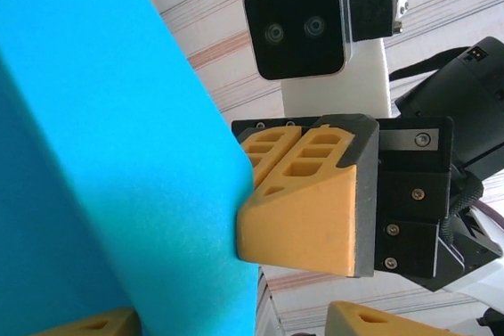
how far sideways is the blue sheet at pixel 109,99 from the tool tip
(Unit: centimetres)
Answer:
left: 2.4
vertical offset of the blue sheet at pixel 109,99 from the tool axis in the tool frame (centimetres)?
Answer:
up: 5.8
